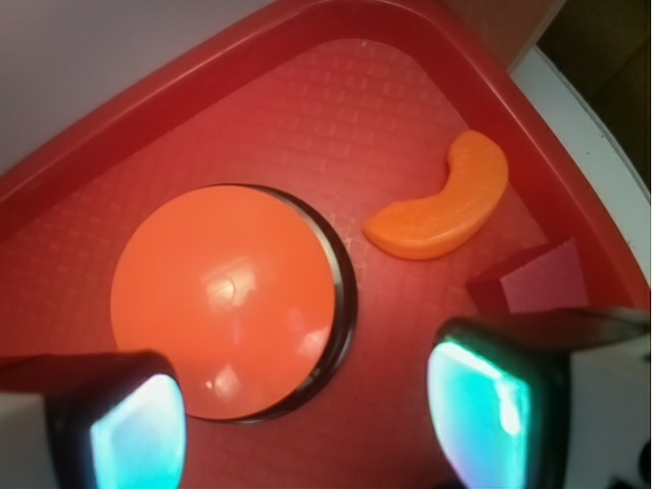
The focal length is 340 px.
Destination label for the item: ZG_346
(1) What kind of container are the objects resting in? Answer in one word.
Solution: Tray
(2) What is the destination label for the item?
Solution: ZG_346
(3) Would you say the orange button seen at 225,297 lies more than 20 cm from where the camera is?
Solution: no
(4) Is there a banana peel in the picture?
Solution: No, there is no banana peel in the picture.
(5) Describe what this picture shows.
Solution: A round orange button with a dark rim, a curved orange piece and a red block sit in a red tray, with two gripper fingers with glowing bluish-green tips at the bottom edge.
